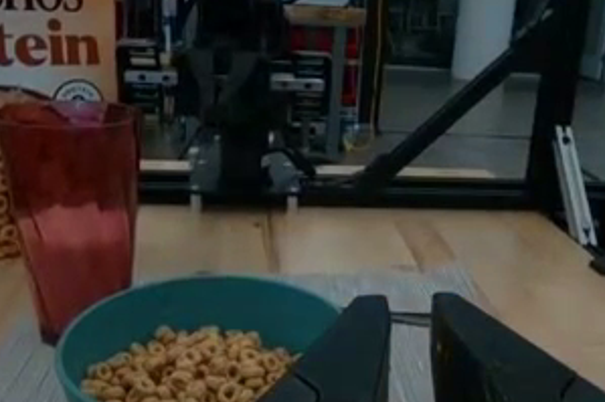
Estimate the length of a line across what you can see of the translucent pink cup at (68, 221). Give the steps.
Physical size: about 7.3 cm
Edges: (16, 225), (134, 217)
Apparent size = sqrt((134 - 16)^2 + (225 - 217)^2) = 118 px
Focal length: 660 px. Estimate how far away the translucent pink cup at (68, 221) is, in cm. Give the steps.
Depth = focal length * physical size / apparent size = 660 * 7.3 / 118 = 40.8 cm
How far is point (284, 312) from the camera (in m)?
0.407
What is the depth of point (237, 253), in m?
0.635
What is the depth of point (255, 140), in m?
0.745
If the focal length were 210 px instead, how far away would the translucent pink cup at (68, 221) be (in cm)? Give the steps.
Depth = focal length * physical size / apparent size = 210 * 7.3 / 118 = 13.0 cm
